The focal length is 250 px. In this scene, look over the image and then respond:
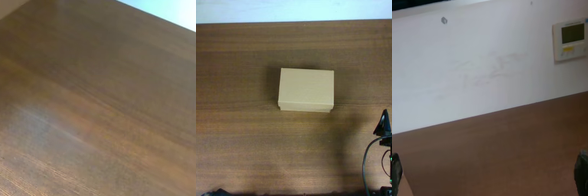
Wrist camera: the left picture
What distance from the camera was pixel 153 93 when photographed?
577mm

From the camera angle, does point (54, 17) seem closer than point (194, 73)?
No

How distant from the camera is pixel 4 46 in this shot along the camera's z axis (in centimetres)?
60.6

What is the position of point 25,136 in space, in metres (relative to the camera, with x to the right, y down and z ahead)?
(-0.134, 0.072, 0.463)

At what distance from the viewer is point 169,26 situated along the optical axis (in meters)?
0.766

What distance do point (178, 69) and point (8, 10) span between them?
1.599 ft

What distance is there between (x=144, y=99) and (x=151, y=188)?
20.2 cm

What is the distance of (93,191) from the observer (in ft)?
1.371

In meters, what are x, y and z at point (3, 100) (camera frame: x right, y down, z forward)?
(-0.192, 0.005, 0.506)

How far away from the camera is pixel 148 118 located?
528 mm

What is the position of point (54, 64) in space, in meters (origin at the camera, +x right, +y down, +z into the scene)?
(-0.102, -0.079, 0.590)

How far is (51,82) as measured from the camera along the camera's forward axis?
0.554m

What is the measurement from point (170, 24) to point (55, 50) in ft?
1.257

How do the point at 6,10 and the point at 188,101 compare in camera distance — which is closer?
the point at 188,101

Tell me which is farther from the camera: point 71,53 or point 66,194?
point 71,53

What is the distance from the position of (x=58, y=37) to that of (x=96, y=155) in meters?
0.343

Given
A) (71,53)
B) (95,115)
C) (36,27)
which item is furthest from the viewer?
(36,27)

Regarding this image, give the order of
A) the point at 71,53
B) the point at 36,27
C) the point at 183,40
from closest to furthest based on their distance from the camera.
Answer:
1. the point at 71,53
2. the point at 36,27
3. the point at 183,40

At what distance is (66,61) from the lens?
603 millimetres

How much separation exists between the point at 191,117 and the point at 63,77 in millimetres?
301

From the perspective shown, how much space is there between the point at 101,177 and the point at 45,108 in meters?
0.179

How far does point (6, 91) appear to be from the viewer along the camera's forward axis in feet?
1.711

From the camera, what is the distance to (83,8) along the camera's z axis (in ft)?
2.485
